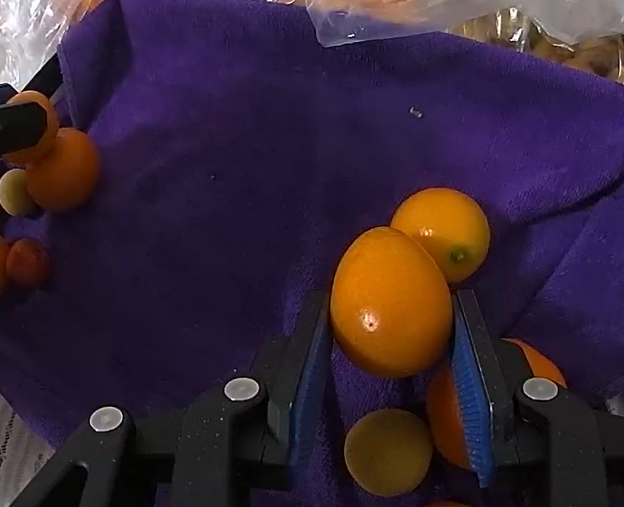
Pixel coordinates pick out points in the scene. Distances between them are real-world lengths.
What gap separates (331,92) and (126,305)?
0.132m

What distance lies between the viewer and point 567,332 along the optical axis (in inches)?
5.20

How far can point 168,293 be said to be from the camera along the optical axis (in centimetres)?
17.6

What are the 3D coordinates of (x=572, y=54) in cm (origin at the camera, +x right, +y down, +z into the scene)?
(10.8, -8.2, 15.4)

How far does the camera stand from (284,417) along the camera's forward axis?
7.8 cm

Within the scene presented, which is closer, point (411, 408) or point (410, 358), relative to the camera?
point (410, 358)

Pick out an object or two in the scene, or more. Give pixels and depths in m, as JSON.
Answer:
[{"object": "oval orange", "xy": [391, 300], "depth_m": 0.105}]

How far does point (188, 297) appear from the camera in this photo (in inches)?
6.82

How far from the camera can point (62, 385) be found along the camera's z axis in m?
0.166

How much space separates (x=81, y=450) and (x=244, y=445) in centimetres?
3.0

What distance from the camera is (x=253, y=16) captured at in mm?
201

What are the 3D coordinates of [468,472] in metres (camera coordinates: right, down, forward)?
(0.045, 0.070, 0.124)

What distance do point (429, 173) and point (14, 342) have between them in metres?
0.202

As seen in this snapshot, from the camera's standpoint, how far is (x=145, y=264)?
7.22 inches

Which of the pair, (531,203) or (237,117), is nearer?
(531,203)

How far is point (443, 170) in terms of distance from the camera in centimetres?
17.3

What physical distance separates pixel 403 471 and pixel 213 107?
0.596ft

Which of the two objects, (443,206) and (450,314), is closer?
(450,314)
